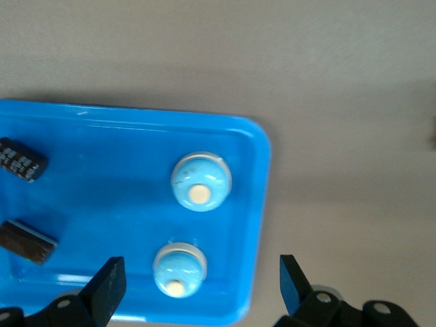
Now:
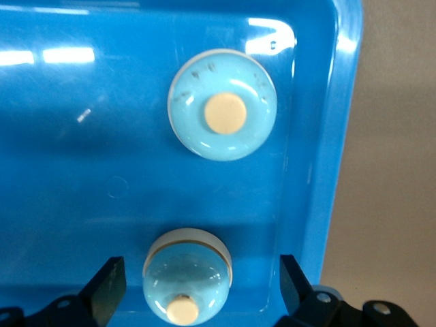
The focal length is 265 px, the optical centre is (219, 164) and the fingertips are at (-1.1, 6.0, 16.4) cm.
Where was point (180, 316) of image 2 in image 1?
[173, 292]
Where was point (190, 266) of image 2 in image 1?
[180, 265]
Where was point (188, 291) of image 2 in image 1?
[178, 278]
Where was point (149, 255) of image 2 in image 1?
[157, 256]
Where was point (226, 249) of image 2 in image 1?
[203, 254]
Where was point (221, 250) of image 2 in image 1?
[199, 255]
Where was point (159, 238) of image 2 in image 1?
[163, 247]
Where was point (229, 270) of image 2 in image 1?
[203, 267]
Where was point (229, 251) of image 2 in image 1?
[204, 256]
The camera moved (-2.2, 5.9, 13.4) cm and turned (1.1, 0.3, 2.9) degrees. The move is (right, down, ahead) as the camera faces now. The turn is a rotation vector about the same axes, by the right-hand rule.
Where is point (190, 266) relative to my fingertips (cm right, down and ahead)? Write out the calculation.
In image 1: (180, 265)
Lens distortion: small
Without the rotation = (180, 265) rotated by (-1.1, -0.3, -2.9) degrees = (184, 273)
Disparity in y = 273 - 266 = 7 px, too small to triangulate
Estimated depth ≈ 16.4 cm
Right of the camera = (x - centre x) * depth / focal length = (190 - 219) * 16.4 / 265 = -1.8 cm
Down from the camera = (y - centre y) * depth / focal length = (266 - 164) * 16.4 / 265 = 6.3 cm
From the fingertips = (right, down, depth) - fingertips = (-1.8, 6.3, 16.4) - (-1.1, 6.0, 16.4) = (-0.7, 0.3, 0.0) cm
Would closing now pinch that exact spot? yes
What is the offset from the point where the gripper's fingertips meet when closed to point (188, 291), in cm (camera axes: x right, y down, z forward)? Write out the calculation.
In image 1: (178, 278)
Lens distortion: small
Without the rotation = (178, 278) rotated by (-1.1, -0.3, -2.9) degrees = (182, 286)
Disparity in x = 182 - 188 = -6 px, too small to triangulate
Estimated depth ≈ 16.2 cm
Right of the camera = (x - centre x) * depth / focal length = (188 - 219) * 16.2 / 265 = -1.9 cm
Down from the camera = (y - centre y) * depth / focal length = (291 - 164) * 16.2 / 265 = 7.8 cm
From the fingertips = (right, down, depth) - fingertips = (-1.9, 7.8, 16.2) - (-1.1, 6.0, 16.4) = (-0.8, 1.8, -0.2) cm
Would closing now pinch that exact spot? no
